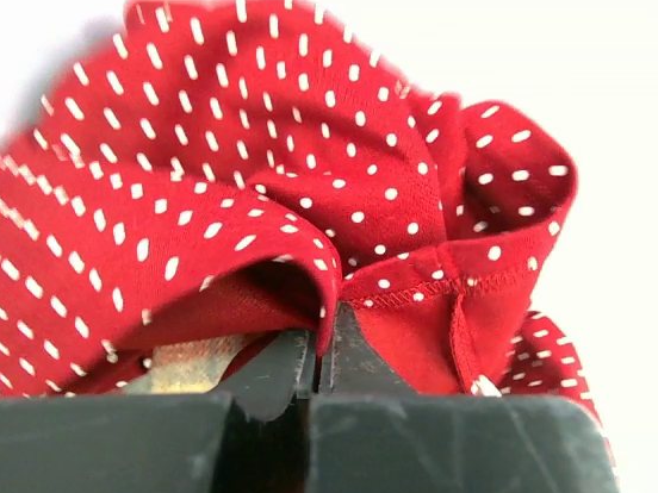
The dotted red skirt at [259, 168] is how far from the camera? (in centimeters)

Along the camera's viewing axis, the dotted red skirt at [259, 168] is 16.9 cm out.

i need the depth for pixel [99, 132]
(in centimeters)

Measured from the camera, pixel [99, 132] is 16.3 cm away.

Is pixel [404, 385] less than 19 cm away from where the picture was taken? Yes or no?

Yes

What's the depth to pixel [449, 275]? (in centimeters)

The z-distance from the camera to pixel [449, 275] is 14.9 cm.

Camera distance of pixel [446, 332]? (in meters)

The camera is separated from pixel [446, 332] by 0.156 m.

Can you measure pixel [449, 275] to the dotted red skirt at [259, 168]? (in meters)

The estimated distance from the dotted red skirt at [259, 168] to pixel [449, 275] is 0.077 m.

